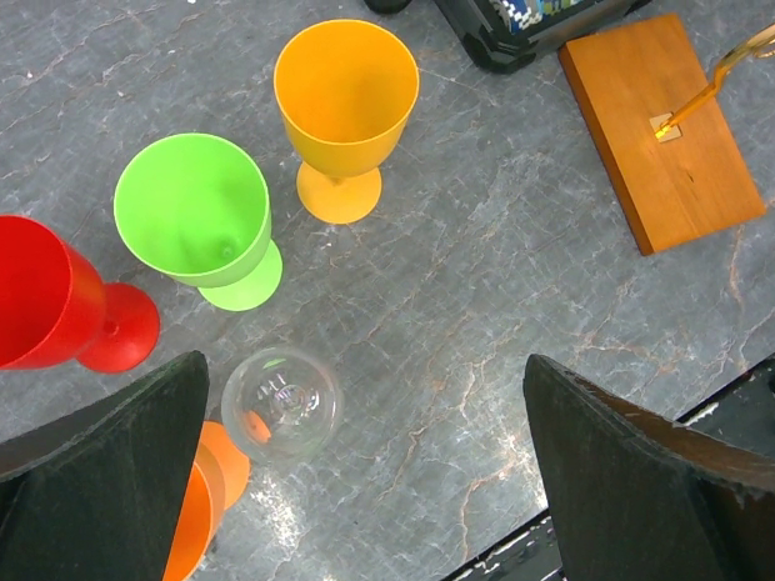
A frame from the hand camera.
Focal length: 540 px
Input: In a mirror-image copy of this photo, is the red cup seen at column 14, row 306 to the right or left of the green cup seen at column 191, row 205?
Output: right
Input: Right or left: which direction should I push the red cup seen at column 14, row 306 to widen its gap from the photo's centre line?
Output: left
